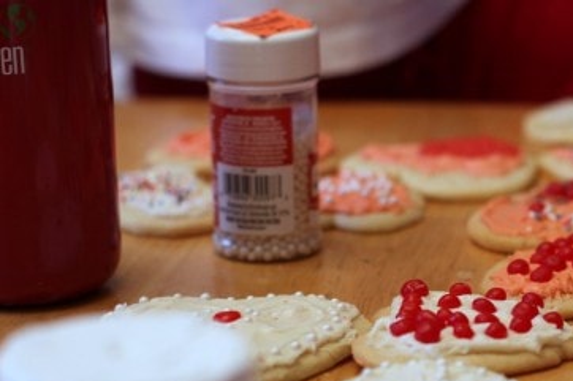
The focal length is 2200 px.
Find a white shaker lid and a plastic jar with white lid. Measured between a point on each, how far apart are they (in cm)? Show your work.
White shaker lid: pixel (263, 49), depth ≈ 72.9 cm
Plastic jar with white lid: pixel (265, 136), depth ≈ 73.9 cm
Difference across the image ≈ 2.8 cm
Depth difference = 73.9 - 72.9 = 1.0 cm
Total distance = √(difference across the image² + depth difference²) = √(2.8² + 1.0²) = 3.0 cm
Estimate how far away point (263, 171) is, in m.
0.744
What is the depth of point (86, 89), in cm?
68.9
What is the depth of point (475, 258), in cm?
77.6
